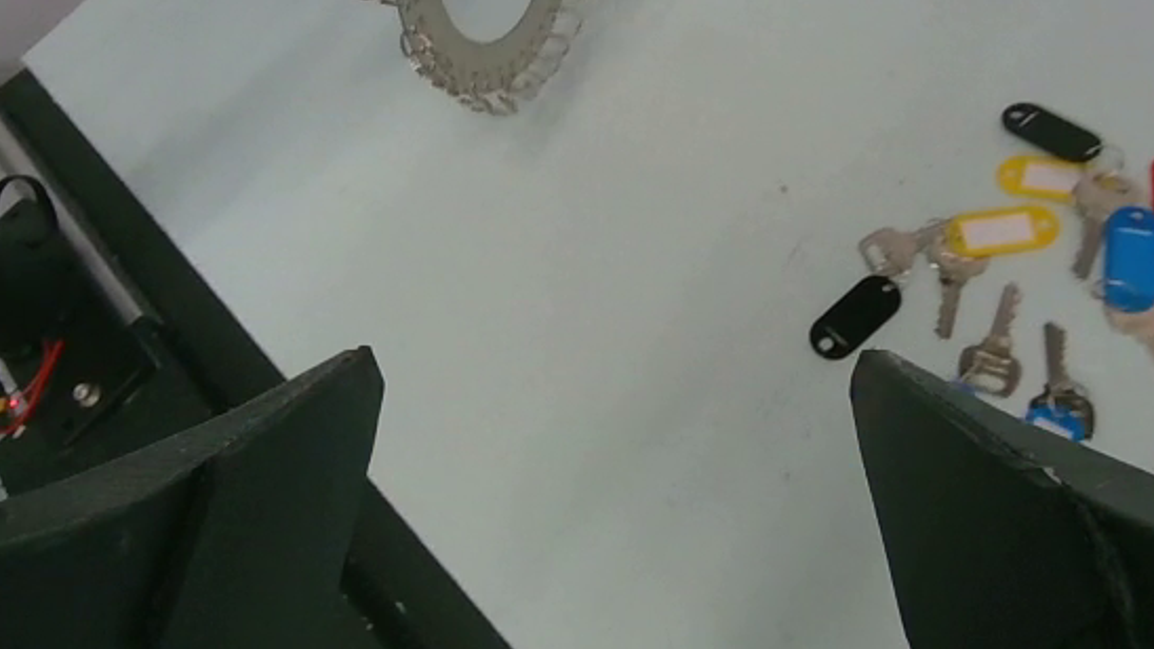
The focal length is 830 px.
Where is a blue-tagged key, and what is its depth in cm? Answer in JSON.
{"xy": [1133, 232], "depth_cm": 35.3}
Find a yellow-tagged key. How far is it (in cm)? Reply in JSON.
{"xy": [1022, 228], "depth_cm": 37.3}
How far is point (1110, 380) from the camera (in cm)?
33.9
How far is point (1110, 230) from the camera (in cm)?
35.8
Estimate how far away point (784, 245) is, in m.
0.404
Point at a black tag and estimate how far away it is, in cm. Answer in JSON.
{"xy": [872, 302], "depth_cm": 37.6}
